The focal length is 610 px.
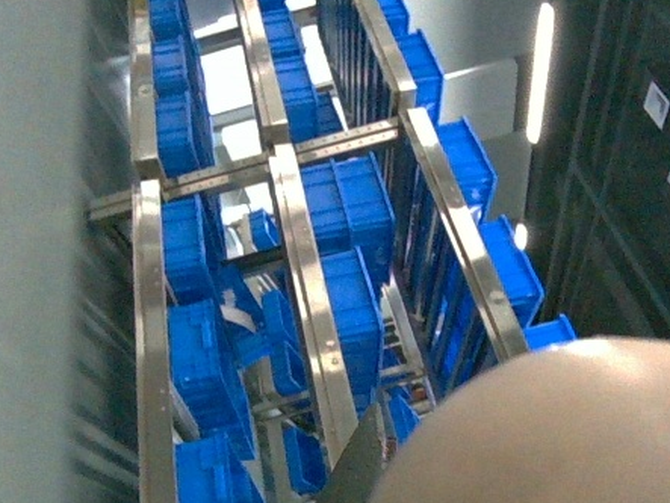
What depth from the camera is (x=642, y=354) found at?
78mm

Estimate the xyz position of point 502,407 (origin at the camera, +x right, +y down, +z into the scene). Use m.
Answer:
(0.022, 0.021, 0.079)

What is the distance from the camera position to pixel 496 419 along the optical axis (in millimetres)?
77

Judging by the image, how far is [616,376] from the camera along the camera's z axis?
2.98 inches

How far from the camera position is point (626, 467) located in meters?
0.065

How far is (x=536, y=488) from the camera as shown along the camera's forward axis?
0.068 metres

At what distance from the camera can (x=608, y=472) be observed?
0.216ft

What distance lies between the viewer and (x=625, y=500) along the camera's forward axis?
0.205 ft

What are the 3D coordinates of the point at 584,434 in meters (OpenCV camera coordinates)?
(0.030, 0.022, 0.071)

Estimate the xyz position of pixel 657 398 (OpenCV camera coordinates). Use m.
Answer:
(0.040, 0.018, 0.072)

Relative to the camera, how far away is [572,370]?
79mm

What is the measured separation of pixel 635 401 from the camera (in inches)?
2.83
